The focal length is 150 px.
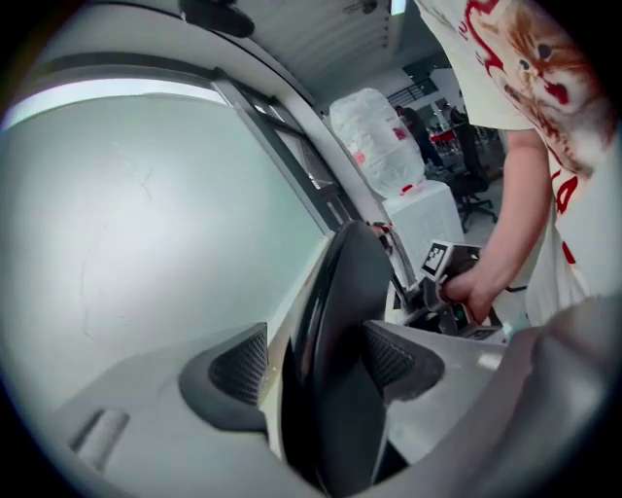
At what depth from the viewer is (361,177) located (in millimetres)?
1561

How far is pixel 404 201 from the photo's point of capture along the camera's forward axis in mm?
529

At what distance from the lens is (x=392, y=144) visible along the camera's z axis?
1.420ft

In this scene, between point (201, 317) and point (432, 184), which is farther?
point (432, 184)

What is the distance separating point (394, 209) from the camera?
21.75 inches

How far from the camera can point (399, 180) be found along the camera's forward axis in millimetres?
487

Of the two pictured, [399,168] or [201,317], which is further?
[399,168]

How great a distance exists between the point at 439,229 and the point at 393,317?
0.466m

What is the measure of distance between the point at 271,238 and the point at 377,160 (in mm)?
531

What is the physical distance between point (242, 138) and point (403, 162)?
0.846m

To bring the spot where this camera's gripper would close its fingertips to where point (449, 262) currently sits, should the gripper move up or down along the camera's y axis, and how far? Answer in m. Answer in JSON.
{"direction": "up", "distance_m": 0.036}

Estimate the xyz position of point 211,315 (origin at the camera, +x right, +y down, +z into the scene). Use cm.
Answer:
(-26.6, 17.1, 32.2)

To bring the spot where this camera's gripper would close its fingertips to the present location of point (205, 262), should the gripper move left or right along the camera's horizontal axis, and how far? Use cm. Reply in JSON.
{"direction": "left", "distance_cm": 31.2}

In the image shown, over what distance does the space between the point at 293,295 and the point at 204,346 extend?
37.1 centimetres

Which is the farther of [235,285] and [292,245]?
[292,245]

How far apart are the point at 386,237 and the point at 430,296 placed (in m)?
1.055

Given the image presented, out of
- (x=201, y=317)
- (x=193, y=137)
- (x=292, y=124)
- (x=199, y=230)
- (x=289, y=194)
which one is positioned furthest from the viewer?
(x=292, y=124)

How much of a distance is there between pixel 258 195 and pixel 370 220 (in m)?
1.512

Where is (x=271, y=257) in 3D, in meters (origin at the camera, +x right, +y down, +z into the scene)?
(-0.164, 0.027, 0.571)

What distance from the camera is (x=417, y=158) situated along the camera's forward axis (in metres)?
0.446

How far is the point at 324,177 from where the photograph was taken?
1628mm

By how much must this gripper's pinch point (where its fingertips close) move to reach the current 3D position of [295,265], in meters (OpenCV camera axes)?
(-0.086, 0.015, 0.564)

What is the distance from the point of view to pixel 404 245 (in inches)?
23.28

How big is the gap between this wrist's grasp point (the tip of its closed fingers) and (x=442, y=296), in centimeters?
21.1

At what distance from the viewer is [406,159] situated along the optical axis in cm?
44.7

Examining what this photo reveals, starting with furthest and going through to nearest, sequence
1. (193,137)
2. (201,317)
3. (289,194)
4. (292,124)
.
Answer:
1. (292,124)
2. (289,194)
3. (193,137)
4. (201,317)

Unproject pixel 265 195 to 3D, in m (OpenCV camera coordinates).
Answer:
(-0.231, -0.273, 0.678)
